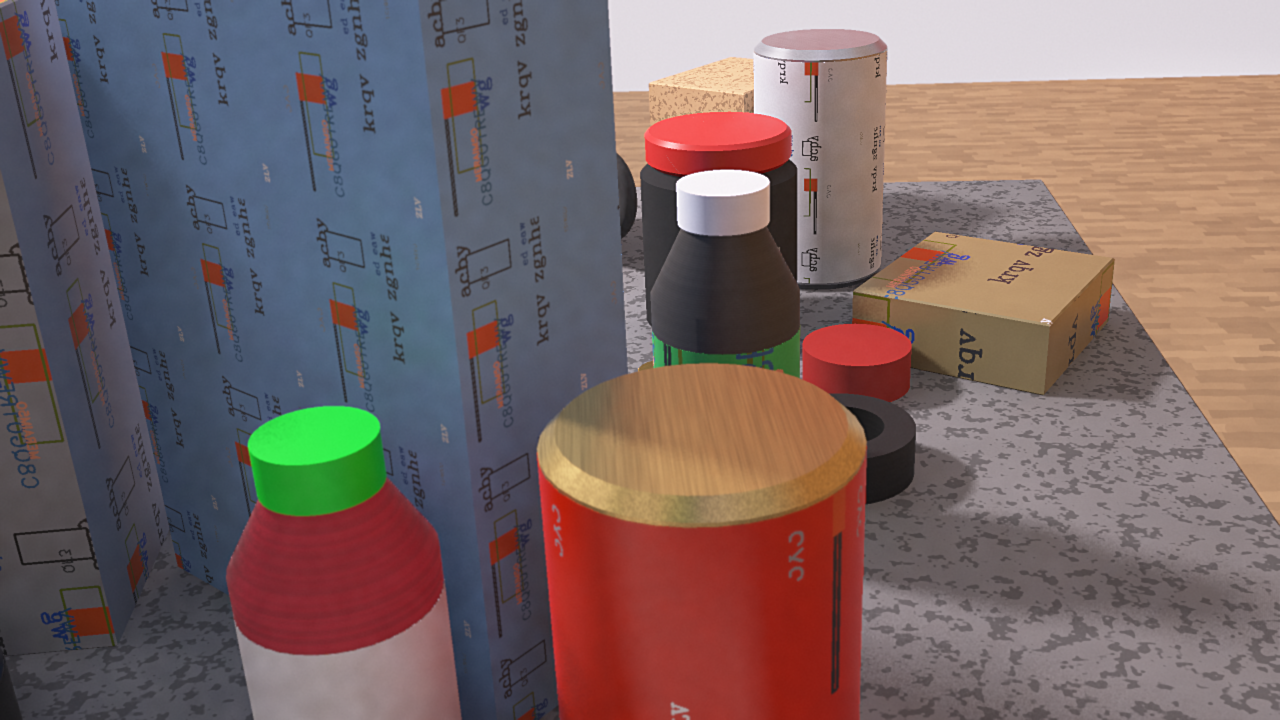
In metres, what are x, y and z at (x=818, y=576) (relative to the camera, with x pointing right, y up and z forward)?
(0.038, -0.046, 0.279)

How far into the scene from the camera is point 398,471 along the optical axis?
0.35 meters

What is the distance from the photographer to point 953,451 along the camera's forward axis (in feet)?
1.67

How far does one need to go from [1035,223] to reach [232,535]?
51.0cm

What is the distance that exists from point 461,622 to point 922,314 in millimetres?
289

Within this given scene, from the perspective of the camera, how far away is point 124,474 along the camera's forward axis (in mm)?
435

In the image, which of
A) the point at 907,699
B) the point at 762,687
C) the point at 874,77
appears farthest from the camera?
the point at 874,77

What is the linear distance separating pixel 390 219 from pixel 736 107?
40.0 centimetres

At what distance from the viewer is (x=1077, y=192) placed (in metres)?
3.60

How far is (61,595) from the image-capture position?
0.41 meters

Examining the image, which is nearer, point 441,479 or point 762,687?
point 762,687

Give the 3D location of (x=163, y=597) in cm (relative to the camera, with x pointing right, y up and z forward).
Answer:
(-16.0, -8.0, 44.1)

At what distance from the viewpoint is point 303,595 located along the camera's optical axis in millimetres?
296

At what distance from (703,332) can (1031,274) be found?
23.2 cm

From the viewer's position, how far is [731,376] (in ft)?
1.04

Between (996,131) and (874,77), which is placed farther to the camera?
(996,131)

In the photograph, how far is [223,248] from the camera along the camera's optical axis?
0.37 m
